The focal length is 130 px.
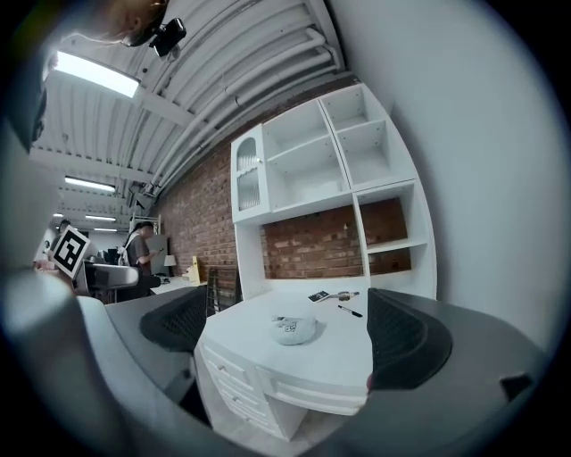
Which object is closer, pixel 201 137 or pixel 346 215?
pixel 346 215

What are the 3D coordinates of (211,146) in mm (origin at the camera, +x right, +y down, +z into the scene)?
(-1049, -1117, 1634)

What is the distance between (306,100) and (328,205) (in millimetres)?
1141

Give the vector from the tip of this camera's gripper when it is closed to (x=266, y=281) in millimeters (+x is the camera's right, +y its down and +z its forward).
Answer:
(-135, 378, 859)

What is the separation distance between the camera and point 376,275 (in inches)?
25.26

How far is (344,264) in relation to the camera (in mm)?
801

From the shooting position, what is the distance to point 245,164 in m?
0.826

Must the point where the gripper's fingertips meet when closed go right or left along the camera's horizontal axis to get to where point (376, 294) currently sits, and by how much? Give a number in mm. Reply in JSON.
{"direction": "right", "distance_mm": 60}

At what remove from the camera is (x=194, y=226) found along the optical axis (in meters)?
1.643

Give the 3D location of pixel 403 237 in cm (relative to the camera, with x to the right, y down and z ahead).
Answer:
(70.2, 7.8, 64.2)

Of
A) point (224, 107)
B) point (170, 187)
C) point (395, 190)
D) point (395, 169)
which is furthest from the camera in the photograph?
point (170, 187)

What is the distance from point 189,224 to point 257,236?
137.4 centimetres

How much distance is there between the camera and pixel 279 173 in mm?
883

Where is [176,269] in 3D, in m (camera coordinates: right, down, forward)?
(-1.887, 0.772, 1.897)

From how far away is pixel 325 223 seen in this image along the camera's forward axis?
34.65 inches

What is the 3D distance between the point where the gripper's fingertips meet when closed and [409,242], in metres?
0.603

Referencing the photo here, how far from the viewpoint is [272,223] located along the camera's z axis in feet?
3.504

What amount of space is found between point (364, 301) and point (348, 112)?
1132 millimetres

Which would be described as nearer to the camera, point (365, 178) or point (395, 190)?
point (395, 190)

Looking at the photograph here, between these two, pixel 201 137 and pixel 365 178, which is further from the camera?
pixel 201 137

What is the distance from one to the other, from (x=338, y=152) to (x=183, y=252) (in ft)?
7.610

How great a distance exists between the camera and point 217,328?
0.452 meters

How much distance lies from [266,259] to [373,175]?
0.966 m

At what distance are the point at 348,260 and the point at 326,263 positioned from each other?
5.80 inches

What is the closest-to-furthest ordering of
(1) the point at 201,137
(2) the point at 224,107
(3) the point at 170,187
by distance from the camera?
1. (2) the point at 224,107
2. (1) the point at 201,137
3. (3) the point at 170,187

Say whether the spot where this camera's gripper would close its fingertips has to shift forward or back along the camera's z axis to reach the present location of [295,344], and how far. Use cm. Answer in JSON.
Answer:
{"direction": "forward", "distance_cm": 23.0}

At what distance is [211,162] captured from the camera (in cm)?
159.0
